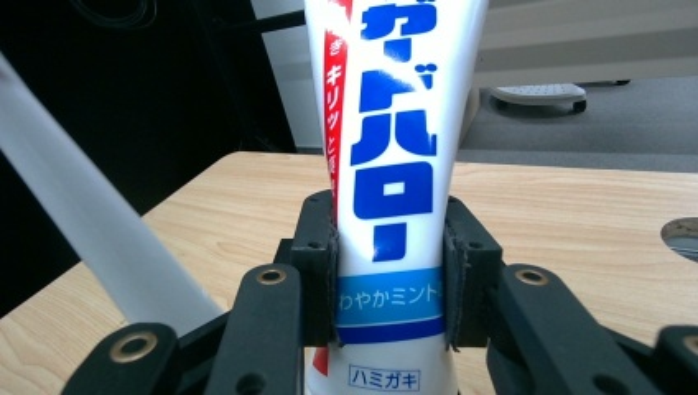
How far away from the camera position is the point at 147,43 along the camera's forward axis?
3.748 ft

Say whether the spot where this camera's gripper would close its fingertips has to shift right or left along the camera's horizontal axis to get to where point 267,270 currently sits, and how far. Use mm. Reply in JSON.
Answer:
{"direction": "left", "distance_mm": 25}

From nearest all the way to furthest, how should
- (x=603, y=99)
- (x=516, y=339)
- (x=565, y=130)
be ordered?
(x=516, y=339) → (x=565, y=130) → (x=603, y=99)

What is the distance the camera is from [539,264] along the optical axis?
0.25 m

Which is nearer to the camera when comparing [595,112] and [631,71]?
[631,71]

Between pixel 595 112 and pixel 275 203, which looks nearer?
pixel 275 203

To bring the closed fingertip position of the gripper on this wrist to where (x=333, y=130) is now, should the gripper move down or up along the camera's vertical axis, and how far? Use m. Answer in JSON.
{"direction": "up", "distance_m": 0.023}

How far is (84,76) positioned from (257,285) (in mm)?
1249

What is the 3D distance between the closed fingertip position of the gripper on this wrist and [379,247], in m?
0.03

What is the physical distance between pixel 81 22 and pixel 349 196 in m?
1.28

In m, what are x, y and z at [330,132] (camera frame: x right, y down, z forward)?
(-0.005, -0.016, 0.090)

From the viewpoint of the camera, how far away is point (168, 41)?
1.20 m

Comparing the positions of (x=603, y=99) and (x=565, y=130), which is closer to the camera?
(x=565, y=130)

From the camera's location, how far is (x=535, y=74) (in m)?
1.14

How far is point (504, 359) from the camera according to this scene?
0.07 m

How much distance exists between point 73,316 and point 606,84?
6.733 feet

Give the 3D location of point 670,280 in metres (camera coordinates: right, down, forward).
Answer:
(0.198, 0.051, 0.218)

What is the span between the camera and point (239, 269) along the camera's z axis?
327 mm

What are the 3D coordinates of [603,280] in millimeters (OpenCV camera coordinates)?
(165, 54, 229)

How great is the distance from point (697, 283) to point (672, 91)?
1748 millimetres

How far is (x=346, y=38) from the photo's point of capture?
9.0 cm

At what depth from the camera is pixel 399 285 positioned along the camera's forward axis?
0.266 ft

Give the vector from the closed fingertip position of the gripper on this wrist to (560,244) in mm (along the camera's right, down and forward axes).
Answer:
(147, 28, 149)

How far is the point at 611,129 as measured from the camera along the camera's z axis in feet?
4.41

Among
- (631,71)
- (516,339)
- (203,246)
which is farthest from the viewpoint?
(631,71)

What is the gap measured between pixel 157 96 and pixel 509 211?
123.1 cm

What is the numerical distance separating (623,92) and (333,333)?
1943 mm
